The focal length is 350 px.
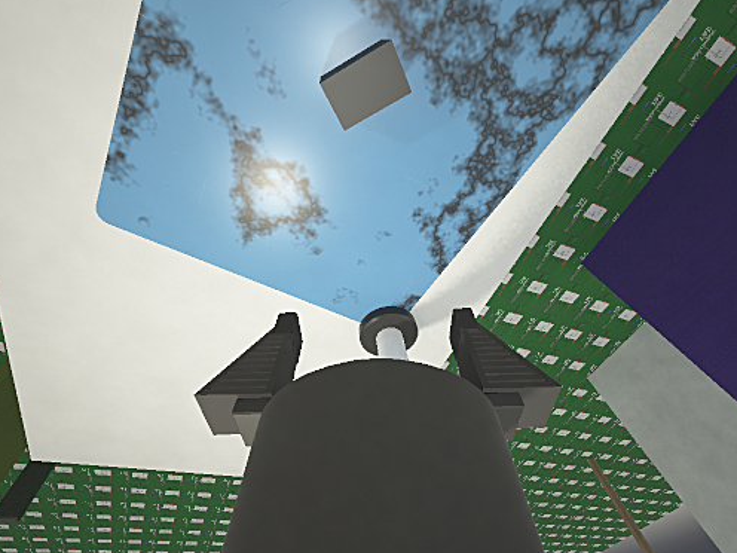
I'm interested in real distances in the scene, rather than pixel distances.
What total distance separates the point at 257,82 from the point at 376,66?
12.8cm

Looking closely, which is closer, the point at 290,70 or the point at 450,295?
the point at 290,70

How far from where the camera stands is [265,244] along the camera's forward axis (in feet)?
1.433

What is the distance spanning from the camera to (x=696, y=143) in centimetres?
125.5

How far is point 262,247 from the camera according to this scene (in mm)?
439

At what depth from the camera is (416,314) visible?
52.9cm

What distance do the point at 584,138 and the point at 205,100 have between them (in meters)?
0.417

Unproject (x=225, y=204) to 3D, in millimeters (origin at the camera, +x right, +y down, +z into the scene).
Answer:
(-166, -84, 402)

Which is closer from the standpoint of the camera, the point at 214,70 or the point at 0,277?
the point at 214,70

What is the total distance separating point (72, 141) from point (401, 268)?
388 mm

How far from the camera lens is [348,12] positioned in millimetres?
313

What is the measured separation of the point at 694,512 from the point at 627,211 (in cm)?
133.3

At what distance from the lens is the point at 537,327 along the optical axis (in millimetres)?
1813

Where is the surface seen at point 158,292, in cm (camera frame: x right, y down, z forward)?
(-27.8, 2.1, 46.1)

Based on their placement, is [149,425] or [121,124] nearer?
[121,124]

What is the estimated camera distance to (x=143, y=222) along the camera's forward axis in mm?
405

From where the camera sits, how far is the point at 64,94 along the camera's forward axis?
32.8 cm
